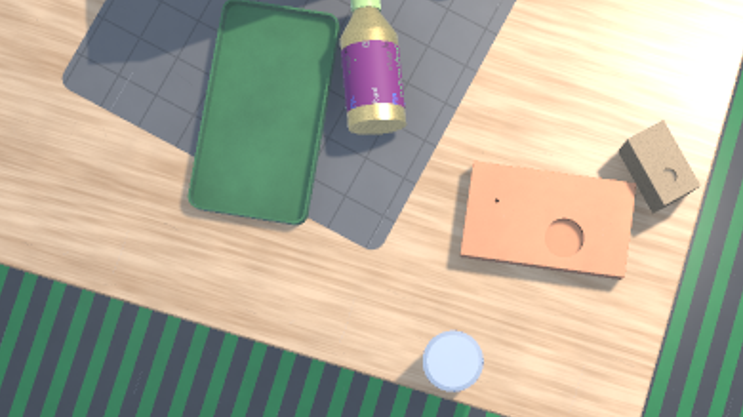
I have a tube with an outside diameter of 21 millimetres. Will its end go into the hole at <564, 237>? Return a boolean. true
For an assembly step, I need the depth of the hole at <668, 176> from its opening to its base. 4 millimetres
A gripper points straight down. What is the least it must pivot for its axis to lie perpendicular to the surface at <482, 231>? 0°
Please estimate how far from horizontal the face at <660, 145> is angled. 0°
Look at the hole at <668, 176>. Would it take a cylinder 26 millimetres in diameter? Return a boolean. false
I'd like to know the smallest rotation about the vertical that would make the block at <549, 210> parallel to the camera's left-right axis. 9°
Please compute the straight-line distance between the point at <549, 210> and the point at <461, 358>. 204 millimetres
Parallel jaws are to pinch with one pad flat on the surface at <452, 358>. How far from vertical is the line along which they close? 0°
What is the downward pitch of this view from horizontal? 79°
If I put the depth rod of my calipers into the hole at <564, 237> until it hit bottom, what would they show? 8 millimetres
